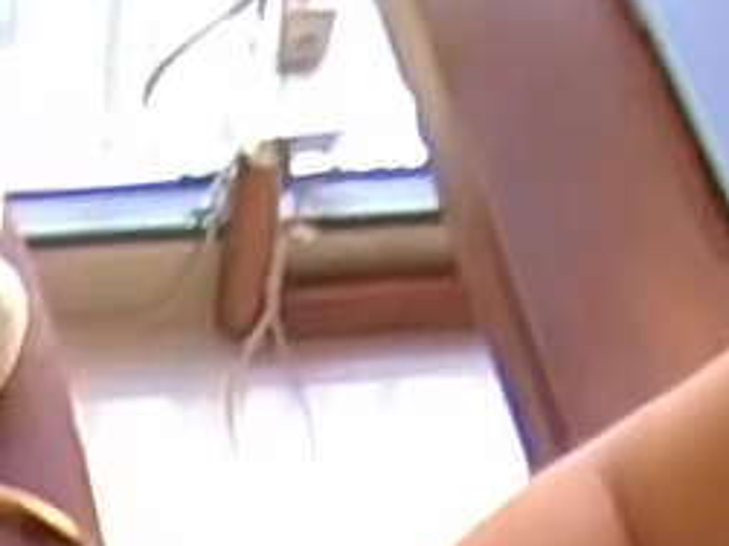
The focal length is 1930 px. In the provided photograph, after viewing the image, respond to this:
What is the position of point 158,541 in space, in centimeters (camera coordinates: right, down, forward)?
(-20.4, 26.8, 191.1)

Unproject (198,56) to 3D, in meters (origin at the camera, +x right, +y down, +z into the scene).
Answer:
(-0.131, -0.171, 1.533)

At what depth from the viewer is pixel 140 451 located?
1.830m

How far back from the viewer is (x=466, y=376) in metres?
1.906

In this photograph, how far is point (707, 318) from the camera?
3.099 ft

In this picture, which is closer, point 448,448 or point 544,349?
point 544,349

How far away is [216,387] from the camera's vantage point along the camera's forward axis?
1786mm

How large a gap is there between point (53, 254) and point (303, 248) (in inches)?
8.54

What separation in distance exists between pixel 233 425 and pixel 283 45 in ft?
1.675

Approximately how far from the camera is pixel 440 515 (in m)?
2.028

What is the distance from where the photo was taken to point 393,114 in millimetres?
1729

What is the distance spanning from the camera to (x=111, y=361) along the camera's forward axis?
1.737 meters

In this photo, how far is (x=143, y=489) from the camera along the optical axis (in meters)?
1.861

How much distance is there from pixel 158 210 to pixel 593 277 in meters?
0.762

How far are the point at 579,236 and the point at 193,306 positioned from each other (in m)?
0.786

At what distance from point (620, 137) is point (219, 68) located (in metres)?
0.606

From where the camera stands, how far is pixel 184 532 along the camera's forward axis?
1.911m

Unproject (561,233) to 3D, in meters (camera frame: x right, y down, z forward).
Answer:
(0.094, -0.018, 0.949)

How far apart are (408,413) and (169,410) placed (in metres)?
0.250
